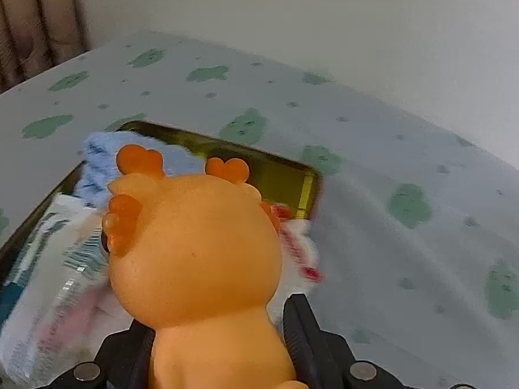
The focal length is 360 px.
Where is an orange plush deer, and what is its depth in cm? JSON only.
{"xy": [192, 245], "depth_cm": 8.6}
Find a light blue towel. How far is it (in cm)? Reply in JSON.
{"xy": [102, 145], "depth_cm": 21.4}
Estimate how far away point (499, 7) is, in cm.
24.8
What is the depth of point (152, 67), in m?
0.49
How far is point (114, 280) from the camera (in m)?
0.09
